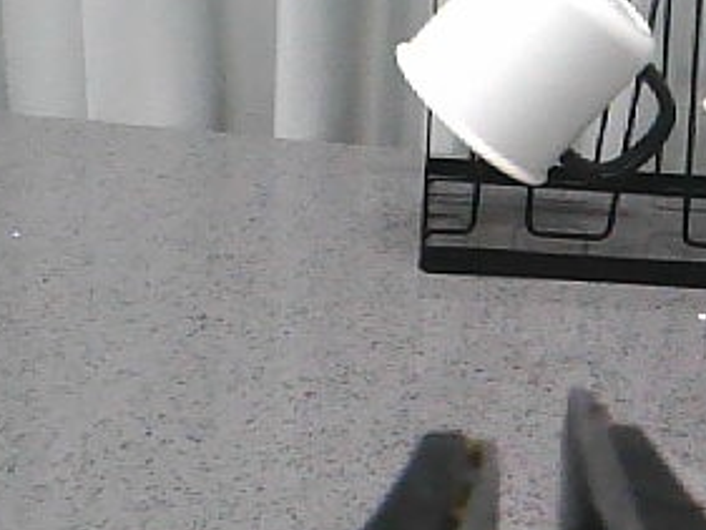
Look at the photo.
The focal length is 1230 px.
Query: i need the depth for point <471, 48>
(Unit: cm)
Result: Point <471, 48> sits about 54.0 centimetres away.
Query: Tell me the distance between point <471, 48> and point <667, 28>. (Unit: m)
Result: About 0.148 metres, straight-line.
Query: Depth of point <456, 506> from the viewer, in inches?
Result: Maybe 3.9 inches.
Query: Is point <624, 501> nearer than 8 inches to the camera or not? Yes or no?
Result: yes
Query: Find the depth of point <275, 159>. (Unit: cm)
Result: Close to 74.9 centimetres.
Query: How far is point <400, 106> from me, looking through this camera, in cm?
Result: I'd say 78.7 centimetres.
